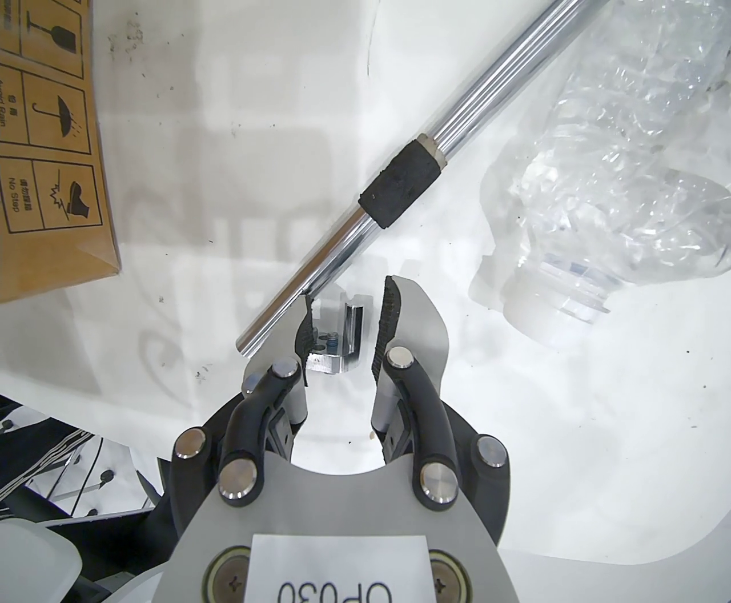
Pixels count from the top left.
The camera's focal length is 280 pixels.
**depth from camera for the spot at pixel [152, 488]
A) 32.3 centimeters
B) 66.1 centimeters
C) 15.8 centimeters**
B) 66.1 centimeters

